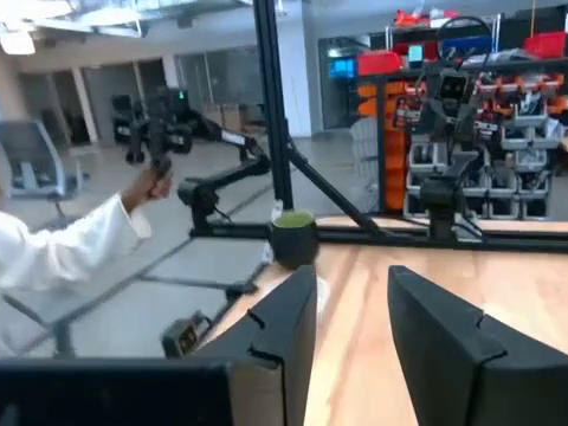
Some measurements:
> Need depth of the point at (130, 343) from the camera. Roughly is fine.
195 cm.
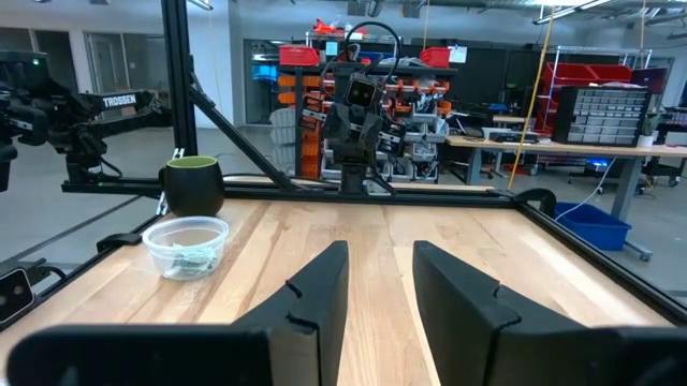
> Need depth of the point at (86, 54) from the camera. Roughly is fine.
476 cm.
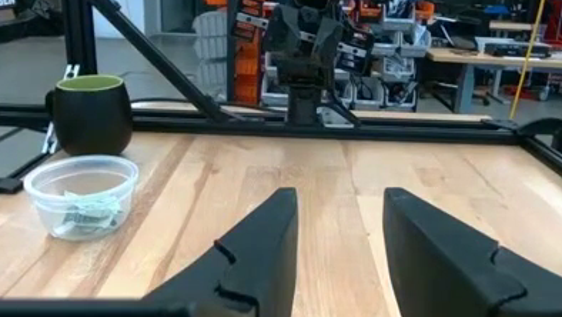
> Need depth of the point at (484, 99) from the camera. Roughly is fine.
405 cm.
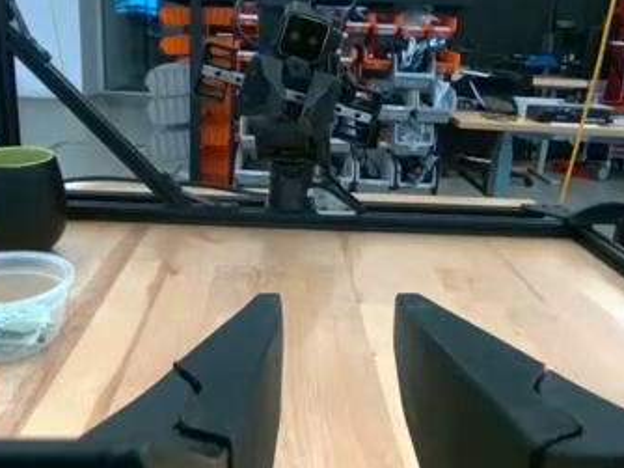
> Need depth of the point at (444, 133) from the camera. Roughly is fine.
237 cm.
